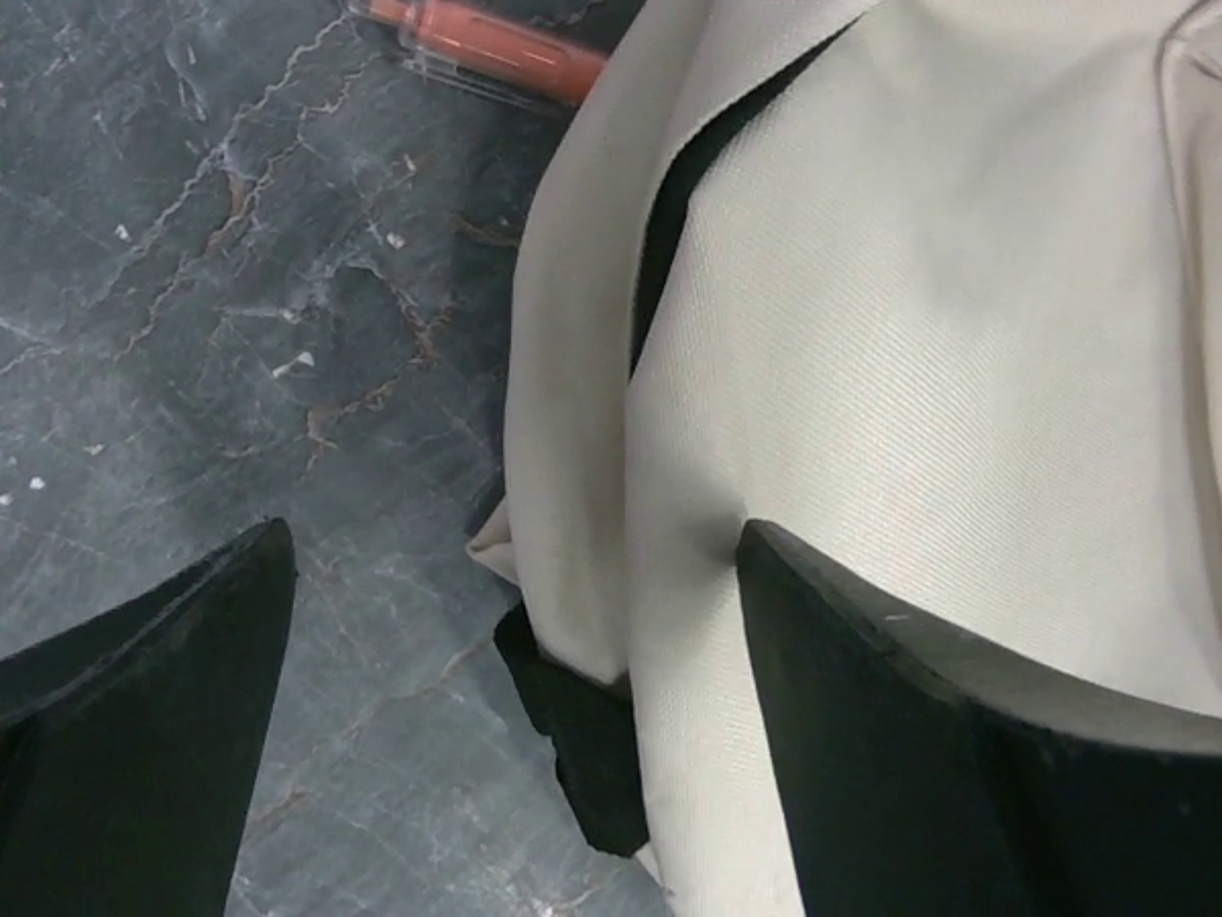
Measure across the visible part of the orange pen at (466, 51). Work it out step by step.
Real size ≈ 1.5 cm
Endpoints: (455, 82), (482, 9)
Apparent size = √((482 - 455)² + (82 - 9)²) = 78 px
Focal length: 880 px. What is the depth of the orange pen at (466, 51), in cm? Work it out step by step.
Distance from the camera = focal length · real size / apparent size = 880 · 1.5 / 78 = 16.9 cm
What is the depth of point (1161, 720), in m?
0.071
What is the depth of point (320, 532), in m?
0.201
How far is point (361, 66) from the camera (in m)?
0.173
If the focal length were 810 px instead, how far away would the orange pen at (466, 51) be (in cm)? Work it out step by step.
Distance from the camera = focal length · real size / apparent size = 810 · 1.5 / 78 = 15.6 cm
